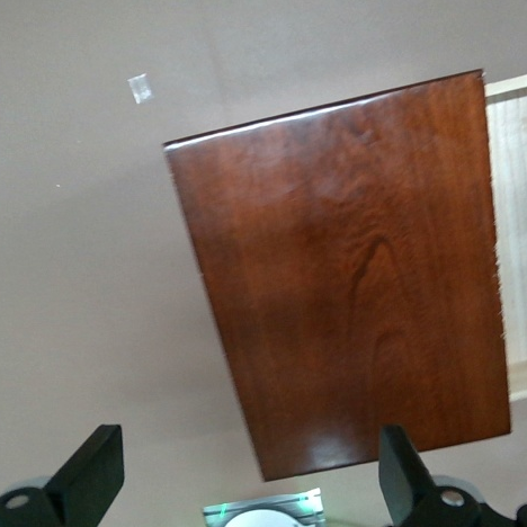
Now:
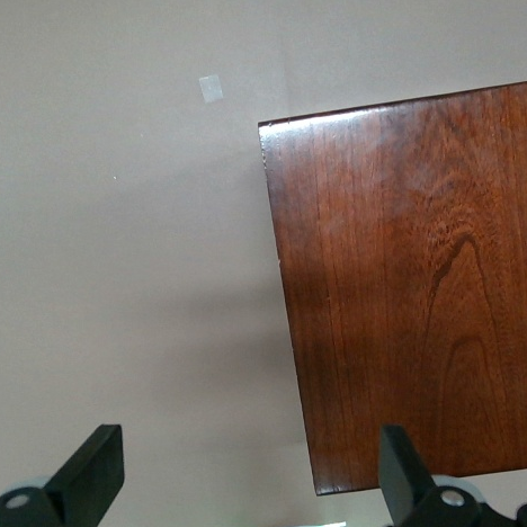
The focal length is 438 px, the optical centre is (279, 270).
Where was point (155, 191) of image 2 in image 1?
[100, 196]
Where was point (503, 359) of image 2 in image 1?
[426, 350]
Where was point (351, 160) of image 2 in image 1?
[258, 173]
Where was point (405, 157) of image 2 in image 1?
[312, 166]
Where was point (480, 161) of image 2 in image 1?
[387, 164]
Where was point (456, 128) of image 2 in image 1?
[360, 134]
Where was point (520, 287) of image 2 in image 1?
[437, 282]
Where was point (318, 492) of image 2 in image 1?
[265, 479]
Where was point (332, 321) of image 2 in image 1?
[258, 327]
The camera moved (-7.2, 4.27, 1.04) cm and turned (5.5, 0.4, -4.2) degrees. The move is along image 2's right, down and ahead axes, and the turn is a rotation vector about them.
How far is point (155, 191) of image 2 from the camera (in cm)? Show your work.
In image 1: (100, 196)
Lens distortion: small
Without the rotation = (100, 196) rotated by (-5.5, -0.4, 4.2) degrees = (103, 226)
Parallax in x = 103 - 155 = -52 px
Pixels from centre = 103 - 279 = -176 px
Depth = (focal length × move right - pixels from centre × move ahead) / parallax = (438 × (-7.2) - (-176) × 1.04) / (-52) = (-3153.6 - (-183.04)) / (-52) = -2970.56 / (-52) = 57.1 cm
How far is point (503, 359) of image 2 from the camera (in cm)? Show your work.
In image 1: (426, 350)
Lens distortion: small
Without the rotation = (426, 350) rotated by (-5.5, -0.4, 4.2) degrees = (418, 405)
Parallax in x = 418 - 503 = -85 px
Pixels from centre = 418 - 279 = 139 px
Depth = (focal length × move right - pixels from centre × move ahead) / parallax = (438 × (-7.2) - 139 × 1.04) / (-85) = (-3153.6 - 144.56) / (-85) = -3298.16 / (-85) = 38.8 cm
